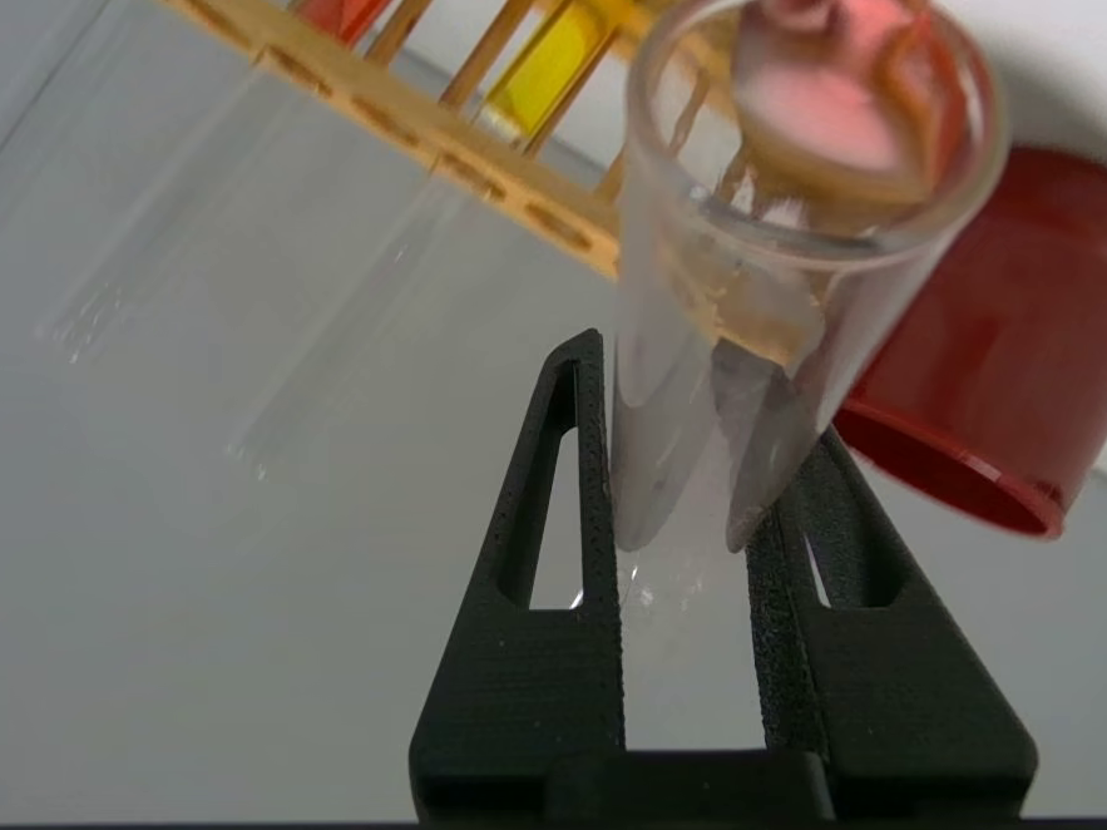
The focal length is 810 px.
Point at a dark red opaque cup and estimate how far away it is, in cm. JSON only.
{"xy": [986, 401], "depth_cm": 20.3}
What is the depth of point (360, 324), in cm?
42.7
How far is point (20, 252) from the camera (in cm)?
42.9
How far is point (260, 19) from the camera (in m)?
0.215
